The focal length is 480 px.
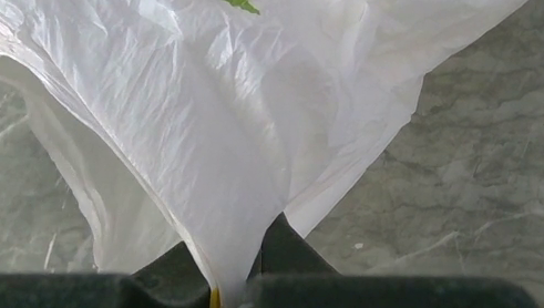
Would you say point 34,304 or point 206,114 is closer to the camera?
point 34,304

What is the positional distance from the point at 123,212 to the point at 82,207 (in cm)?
4.7

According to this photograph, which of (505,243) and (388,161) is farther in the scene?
(388,161)

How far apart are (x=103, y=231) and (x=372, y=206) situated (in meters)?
0.17

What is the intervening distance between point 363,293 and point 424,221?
209 millimetres

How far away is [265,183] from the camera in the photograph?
0.325ft

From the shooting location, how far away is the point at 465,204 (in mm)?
223

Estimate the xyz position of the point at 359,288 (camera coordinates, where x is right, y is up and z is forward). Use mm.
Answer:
(6, -9, 33)

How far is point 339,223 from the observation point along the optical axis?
24.7cm

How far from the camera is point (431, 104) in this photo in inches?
9.50

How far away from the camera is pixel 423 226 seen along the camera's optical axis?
0.751 ft

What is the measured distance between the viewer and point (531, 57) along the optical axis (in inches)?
8.90

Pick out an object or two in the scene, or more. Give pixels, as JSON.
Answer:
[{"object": "bag", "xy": [182, 71]}]

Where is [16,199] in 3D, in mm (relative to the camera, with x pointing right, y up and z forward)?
(-191, -34, 358)

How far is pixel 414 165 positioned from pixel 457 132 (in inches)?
1.01

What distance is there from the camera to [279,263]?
8.6 centimetres

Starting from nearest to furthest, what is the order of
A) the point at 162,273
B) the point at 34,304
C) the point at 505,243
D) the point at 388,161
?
the point at 34,304, the point at 162,273, the point at 505,243, the point at 388,161

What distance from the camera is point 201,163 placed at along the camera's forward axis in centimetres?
9.2
